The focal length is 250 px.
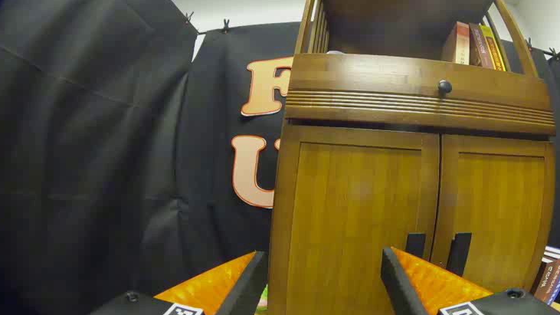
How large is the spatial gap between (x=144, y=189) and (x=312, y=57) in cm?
83.2

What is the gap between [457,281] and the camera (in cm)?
8.3

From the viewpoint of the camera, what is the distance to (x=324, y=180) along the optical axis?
0.404m

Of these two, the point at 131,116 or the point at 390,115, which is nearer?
the point at 390,115

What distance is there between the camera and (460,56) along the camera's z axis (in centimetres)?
47.0

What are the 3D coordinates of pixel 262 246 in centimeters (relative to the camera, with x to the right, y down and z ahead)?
(-8.8, 43.8, 100.8)

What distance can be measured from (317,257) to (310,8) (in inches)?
26.24

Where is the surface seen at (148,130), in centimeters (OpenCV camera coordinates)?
(-55.1, -11.4, 90.8)

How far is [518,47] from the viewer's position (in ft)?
1.064

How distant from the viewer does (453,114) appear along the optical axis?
1.110ft

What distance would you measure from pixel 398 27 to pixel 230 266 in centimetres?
95.4

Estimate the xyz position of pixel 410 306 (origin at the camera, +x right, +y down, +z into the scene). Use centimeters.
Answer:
(5.2, 7.5, 7.6)

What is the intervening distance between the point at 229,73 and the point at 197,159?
1.575ft

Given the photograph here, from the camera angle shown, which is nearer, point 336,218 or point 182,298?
point 182,298

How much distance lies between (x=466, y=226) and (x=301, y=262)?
1.025ft

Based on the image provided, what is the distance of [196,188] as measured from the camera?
105.9cm

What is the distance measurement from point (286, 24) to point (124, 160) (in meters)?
1.020

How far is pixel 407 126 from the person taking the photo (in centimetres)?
36.6

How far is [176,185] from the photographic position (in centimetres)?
102.1

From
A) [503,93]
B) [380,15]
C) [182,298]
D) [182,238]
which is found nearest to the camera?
[182,298]

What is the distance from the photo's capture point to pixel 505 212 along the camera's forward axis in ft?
1.006

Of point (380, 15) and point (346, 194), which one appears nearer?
point (346, 194)

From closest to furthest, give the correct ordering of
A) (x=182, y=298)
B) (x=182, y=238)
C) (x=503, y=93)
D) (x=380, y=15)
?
(x=182, y=298)
(x=503, y=93)
(x=380, y=15)
(x=182, y=238)
